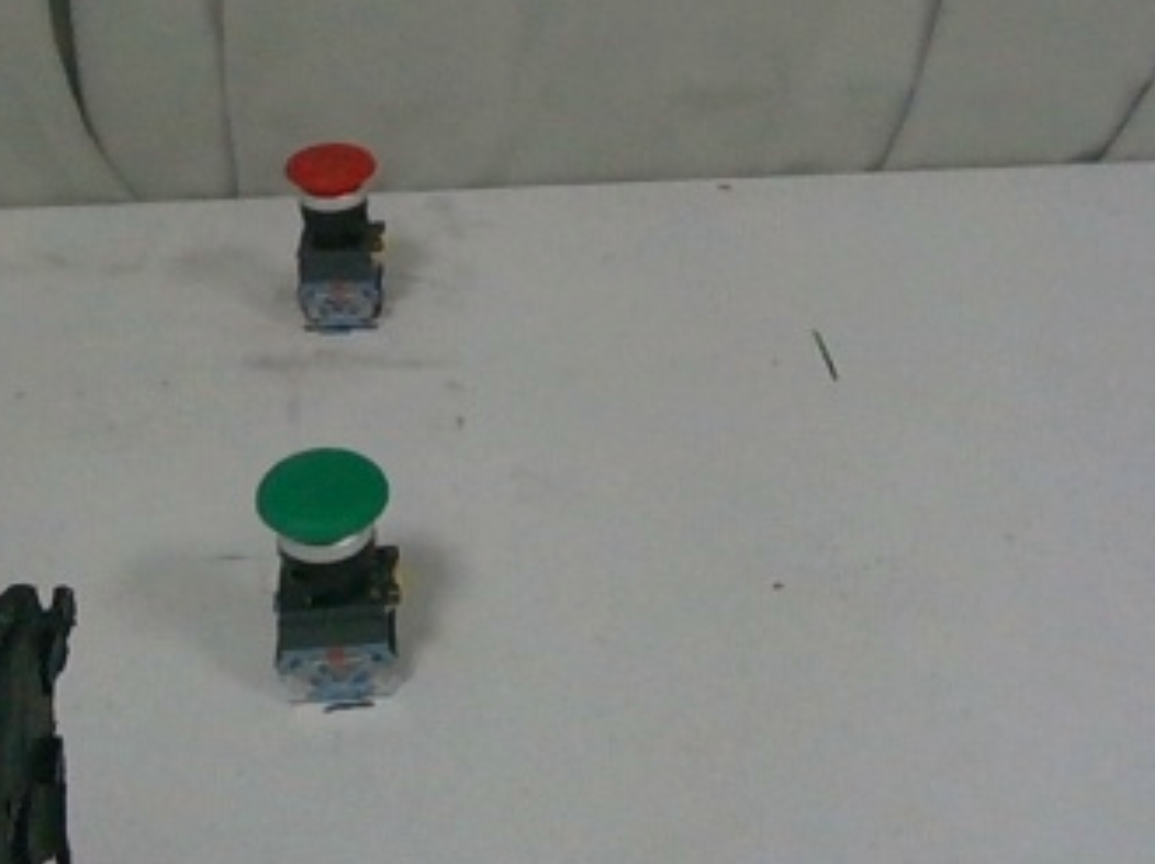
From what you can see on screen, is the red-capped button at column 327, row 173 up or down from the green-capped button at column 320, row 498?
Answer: Up.
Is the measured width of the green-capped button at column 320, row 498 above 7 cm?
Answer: No.
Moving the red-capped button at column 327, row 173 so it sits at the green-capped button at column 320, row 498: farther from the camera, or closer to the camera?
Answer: Closer.
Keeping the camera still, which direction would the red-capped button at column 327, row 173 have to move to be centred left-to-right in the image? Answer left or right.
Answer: Right.
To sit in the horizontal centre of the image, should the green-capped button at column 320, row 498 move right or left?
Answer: Right.
